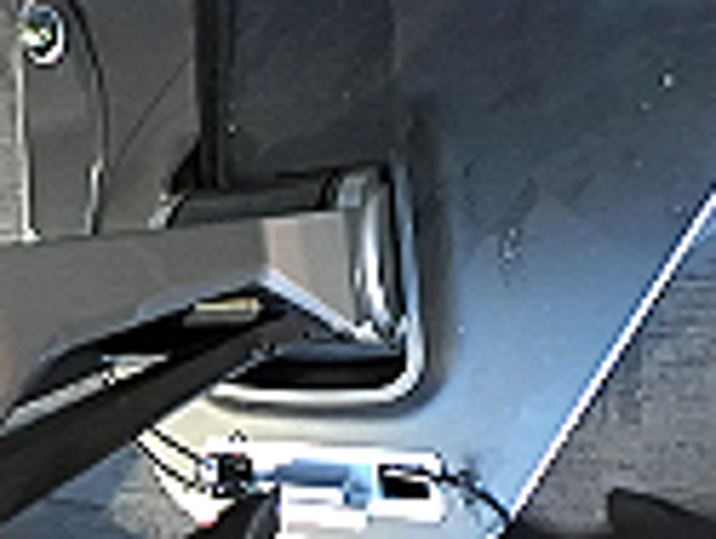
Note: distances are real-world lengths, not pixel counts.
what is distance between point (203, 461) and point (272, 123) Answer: 32.6 cm
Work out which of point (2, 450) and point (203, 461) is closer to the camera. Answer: point (2, 450)
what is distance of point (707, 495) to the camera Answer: 63.7 cm
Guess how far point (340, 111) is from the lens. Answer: 44.7 cm
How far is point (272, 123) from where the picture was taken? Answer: 47.1 cm
